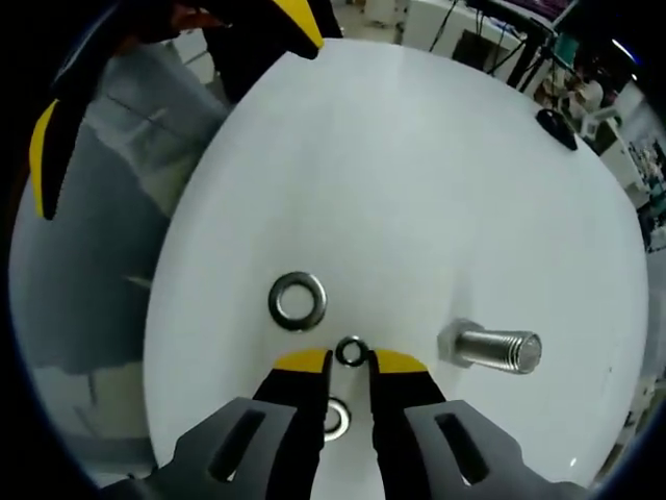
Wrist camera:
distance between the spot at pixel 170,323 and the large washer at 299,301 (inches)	4
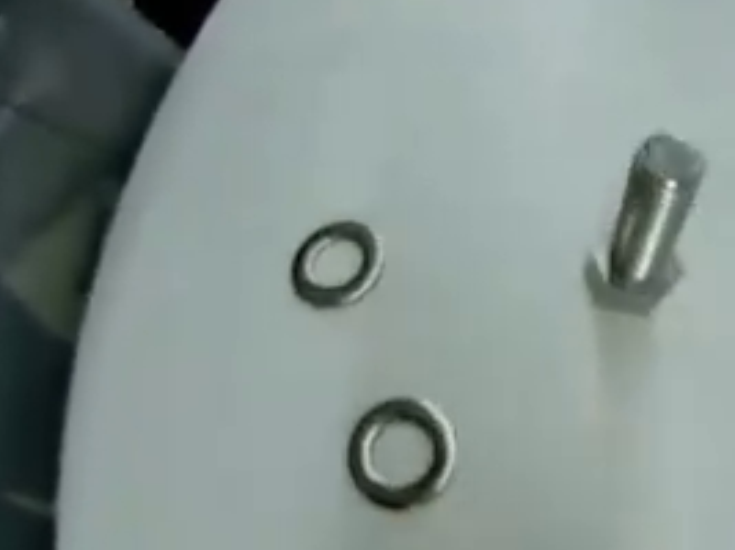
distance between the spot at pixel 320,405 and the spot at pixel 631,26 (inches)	9
